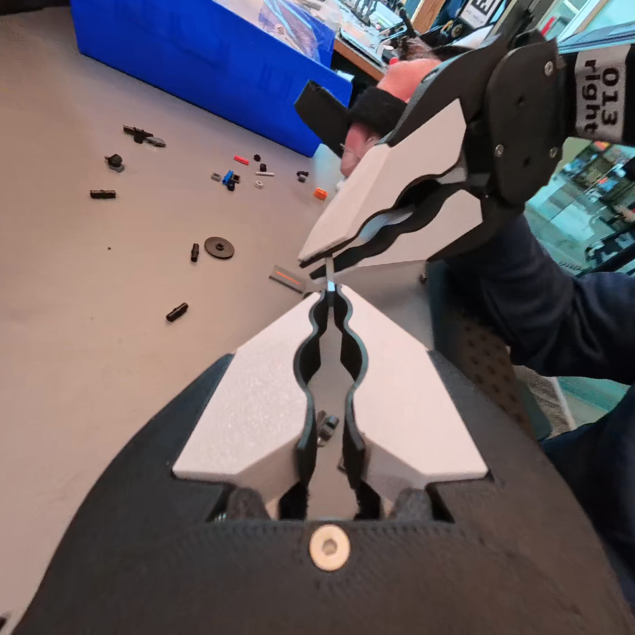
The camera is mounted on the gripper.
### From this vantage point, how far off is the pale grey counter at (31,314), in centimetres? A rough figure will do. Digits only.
19

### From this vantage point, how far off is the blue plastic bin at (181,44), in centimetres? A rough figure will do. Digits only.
34

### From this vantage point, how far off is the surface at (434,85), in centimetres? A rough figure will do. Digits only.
14

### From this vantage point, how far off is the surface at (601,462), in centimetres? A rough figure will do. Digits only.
30

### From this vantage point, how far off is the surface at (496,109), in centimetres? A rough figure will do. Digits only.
15

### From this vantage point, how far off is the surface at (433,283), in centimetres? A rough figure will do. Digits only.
38

